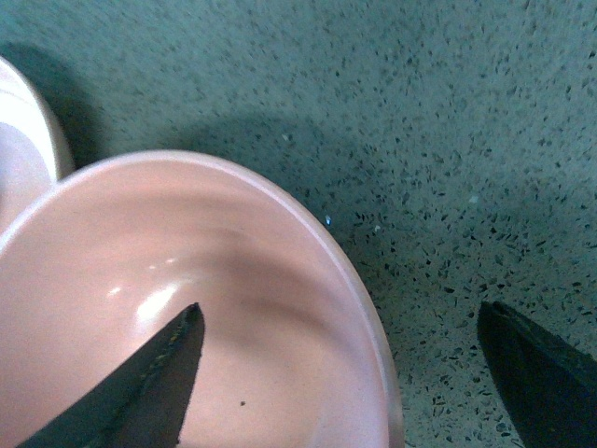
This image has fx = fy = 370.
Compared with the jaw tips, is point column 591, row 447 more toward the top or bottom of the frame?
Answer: bottom
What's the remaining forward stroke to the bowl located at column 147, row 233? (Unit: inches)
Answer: 1.6
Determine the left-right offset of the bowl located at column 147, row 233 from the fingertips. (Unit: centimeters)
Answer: 6.4 to the left
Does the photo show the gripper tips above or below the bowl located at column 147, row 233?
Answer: below
